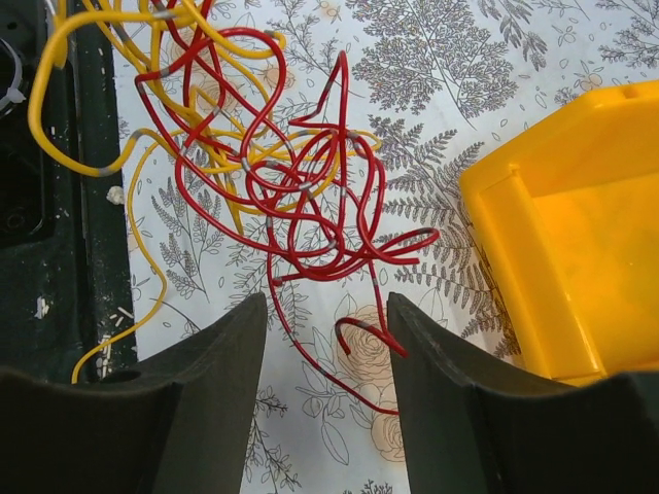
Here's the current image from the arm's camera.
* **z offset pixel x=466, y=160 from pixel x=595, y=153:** 4.5 centimetres.
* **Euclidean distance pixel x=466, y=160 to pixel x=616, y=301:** 11.0 centimetres.
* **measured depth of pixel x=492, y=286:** 21.4 centimetres.
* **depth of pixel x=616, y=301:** 21.1 centimetres.
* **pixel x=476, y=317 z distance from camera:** 20.8 centimetres.
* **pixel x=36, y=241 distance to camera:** 21.6 centimetres.
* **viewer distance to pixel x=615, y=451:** 3.5 centimetres.
